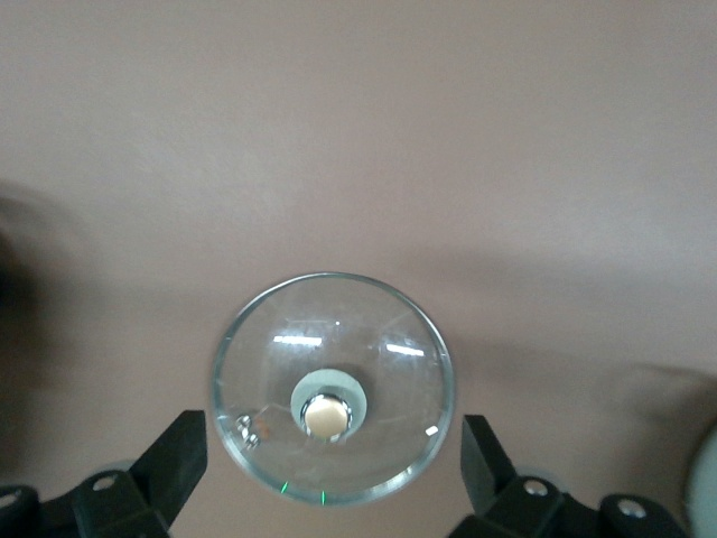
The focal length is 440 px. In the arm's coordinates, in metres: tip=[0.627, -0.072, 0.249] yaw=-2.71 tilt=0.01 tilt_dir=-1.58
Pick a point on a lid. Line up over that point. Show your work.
Lid: pixel (333, 336)
Going straight down, the gripper lands at: (350, 318)
Gap right in the image ~ -0.017 m
Gap up in the image ~ -0.016 m
Image right, in the arm's axes = (cos(yaw), sin(yaw)) = (cos(-2.71), sin(-2.71)) = (-0.908, -0.418)
Image up, in the arm's axes = (-sin(yaw), cos(yaw)) = (0.418, -0.908)
Move = gap right * image right + gap up * image up = -0.017 * (-0.908, -0.418) + (-0.016) * (0.418, -0.908) = (0.009, 0.022) m
Goal = tip + move = (0.627, -0.072) + (0.009, 0.022) = (0.636, -0.050) m
Length of the move = sqrt(0.009**2 + 0.022**2) = 0.024 m
Lined up already (within 0.02 m)? 0.024 >= 0.02, so no
